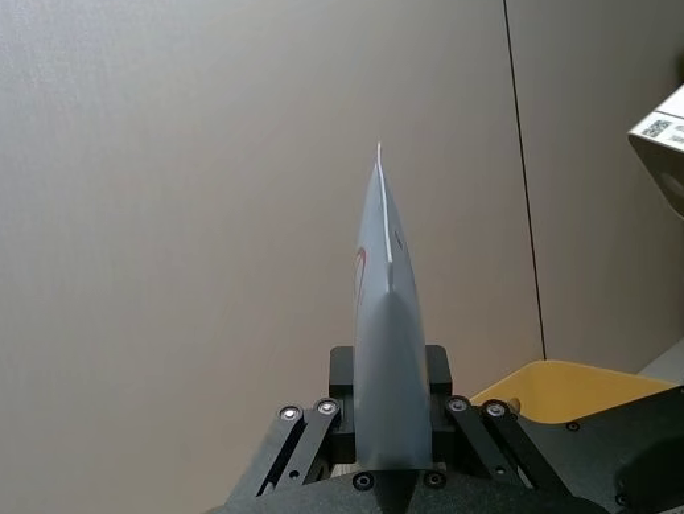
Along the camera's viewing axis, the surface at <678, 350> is 88 centimeters out.
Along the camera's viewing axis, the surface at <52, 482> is 36 centimeters out.
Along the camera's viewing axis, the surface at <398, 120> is 52 centimeters out.
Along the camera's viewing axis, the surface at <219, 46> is 42 centimeters out.
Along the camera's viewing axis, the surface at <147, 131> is 39 centimeters out.
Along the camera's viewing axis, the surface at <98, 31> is 37 centimeters out.
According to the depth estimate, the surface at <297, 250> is 46 centimeters from the camera.
